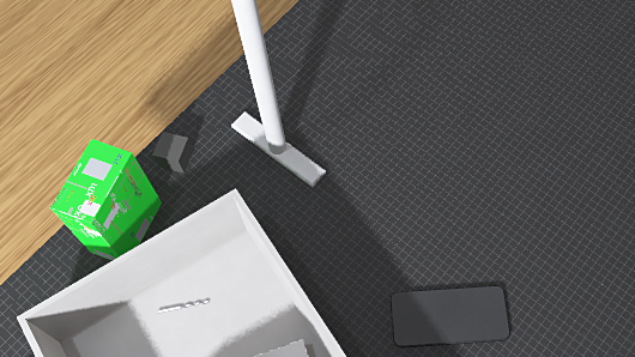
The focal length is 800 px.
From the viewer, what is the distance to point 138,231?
1125 millimetres

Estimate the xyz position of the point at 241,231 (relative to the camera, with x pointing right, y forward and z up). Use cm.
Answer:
(-10.6, 113.7, -7.5)

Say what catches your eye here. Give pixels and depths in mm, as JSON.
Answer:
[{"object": "box", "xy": [107, 200], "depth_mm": 1004}, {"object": "phone", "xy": [449, 316], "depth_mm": 1063}]

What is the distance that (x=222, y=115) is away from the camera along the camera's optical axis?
1.224 m

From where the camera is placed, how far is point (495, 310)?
41.81 inches

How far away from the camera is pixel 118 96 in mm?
2169

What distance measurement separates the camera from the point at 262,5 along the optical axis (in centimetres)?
227.0

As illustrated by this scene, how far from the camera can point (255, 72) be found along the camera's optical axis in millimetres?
976

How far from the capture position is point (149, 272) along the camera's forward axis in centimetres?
107.4

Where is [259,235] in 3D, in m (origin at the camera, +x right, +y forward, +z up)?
(-0.072, 1.009, -0.071)

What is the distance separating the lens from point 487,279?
3.574 feet
